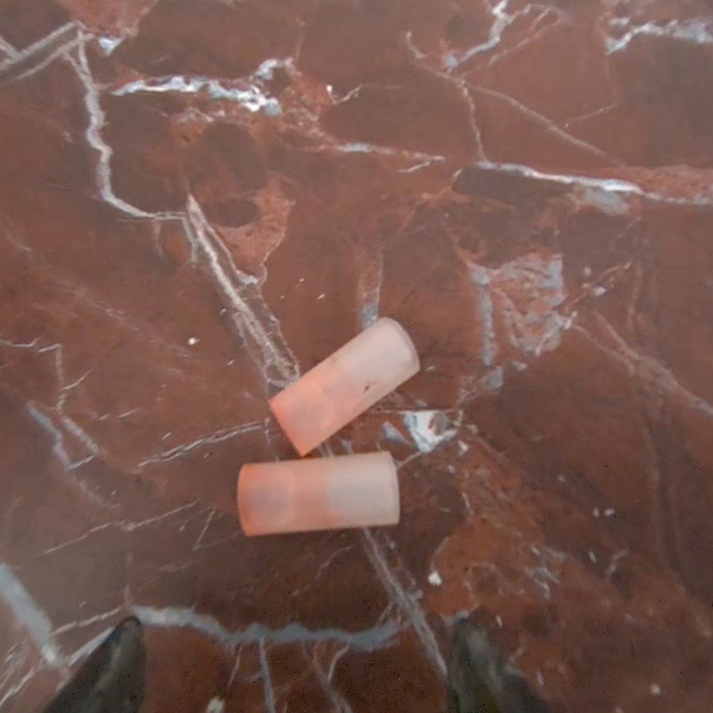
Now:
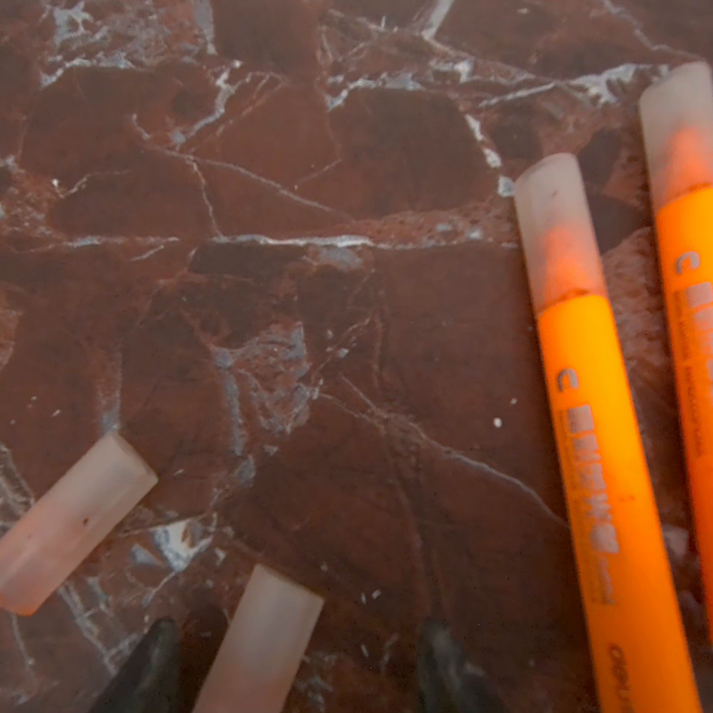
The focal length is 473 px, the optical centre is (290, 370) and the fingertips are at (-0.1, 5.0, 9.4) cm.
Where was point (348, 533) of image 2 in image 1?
[588, 454]
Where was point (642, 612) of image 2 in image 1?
out of view
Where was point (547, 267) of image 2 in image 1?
out of view
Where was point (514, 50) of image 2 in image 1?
out of view
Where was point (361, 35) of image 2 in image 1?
out of view
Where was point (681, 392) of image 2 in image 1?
out of view
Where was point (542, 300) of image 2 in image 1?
out of view
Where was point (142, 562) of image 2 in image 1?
[391, 438]
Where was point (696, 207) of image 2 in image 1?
out of view
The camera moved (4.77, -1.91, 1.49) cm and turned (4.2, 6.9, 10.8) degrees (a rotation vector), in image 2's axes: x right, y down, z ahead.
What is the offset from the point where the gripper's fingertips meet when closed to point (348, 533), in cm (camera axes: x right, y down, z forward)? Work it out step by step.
In image 1: (588, 454)
Lens distortion: small
Corrected for the turn = (588, 454) rotated by (-4.2, -6.9, -10.8) degrees = (529, 434)
Parallax in x = 529 − 348 = 181 px
Pixels from centre = 529 − 290 = 239 px
Depth = (focal length × move right − pixels from centre × move ahead) / parallax = (473 × 4.77 − 239 × 1.49) / 181 = (2256.21 − 356.11) / 181 = 1900.1 / 181 = 10.5 cm
Right of the camera ≈ 1.3 cm
Down from the camera ≈ 3.4 cm
From the fingertips = (right, down, depth) − fingertips = (1.3, 3.4, 10.5) − (-0.1, 5.0, 9.4) = (1.4, -1.6, 1.1) cm
Would the fingertips close on that exact spot? no
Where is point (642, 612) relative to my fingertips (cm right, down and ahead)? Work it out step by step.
In image 1: out of view, so can't triangulate
Depth by eye ≈ 8.7 cm
Right of the camera ≈ 6.5 cm
Down from the camera ≈ 4.2 cm
From the fingertips = (right, down, depth) − fingertips = (6.5, 4.2, 8.7) − (-0.1, 5.0, 9.4) = (6.6, -0.8, -0.7) cm
Would the fingertips close on that exact spot? no
